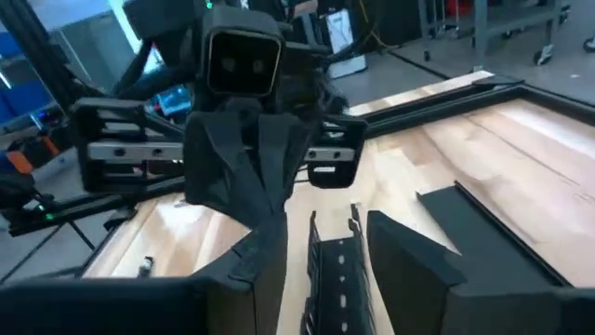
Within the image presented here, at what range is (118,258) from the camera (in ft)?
1.43

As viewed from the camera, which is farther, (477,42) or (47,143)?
(47,143)

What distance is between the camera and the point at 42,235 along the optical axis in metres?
2.31

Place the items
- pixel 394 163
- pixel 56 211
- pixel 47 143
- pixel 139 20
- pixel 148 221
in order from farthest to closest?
pixel 47 143 > pixel 56 211 > pixel 148 221 > pixel 394 163 > pixel 139 20

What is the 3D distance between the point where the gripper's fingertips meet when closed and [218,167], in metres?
0.09

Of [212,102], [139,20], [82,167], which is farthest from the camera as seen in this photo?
[139,20]

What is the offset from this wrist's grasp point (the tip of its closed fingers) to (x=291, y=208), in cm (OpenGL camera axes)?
(-2.0, -3.7, -31.1)

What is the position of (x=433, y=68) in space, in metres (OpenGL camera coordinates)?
(1.328, 0.987, -2.929)

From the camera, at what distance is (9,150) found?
9.908ft

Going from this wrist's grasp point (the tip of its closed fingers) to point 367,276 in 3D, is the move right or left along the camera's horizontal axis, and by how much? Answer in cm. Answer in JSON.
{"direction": "right", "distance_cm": 5.6}

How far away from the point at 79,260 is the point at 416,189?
2194 millimetres

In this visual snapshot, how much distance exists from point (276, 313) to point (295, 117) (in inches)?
5.17

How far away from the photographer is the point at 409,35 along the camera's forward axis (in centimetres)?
357.9

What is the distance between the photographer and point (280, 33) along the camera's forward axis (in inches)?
7.66

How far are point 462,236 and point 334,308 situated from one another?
0.480 feet

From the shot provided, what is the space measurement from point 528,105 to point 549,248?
1.030 ft

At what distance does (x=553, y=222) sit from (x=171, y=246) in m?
0.45

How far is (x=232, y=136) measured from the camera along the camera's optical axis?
170mm

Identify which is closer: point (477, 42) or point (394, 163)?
point (394, 163)

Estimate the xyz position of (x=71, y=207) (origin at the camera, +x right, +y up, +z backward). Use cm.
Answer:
(-45.7, -7.8, -59.9)

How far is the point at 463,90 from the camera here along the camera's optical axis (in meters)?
0.54

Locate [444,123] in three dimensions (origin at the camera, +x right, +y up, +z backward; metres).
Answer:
(0.247, 0.077, -0.503)

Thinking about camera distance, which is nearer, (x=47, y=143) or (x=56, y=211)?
(x=56, y=211)

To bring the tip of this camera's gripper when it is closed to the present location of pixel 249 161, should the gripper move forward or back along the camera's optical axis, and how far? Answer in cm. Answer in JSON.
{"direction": "forward", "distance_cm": 5.0}

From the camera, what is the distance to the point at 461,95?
0.54m

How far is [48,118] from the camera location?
3.39 metres

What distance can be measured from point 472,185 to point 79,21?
4508 millimetres
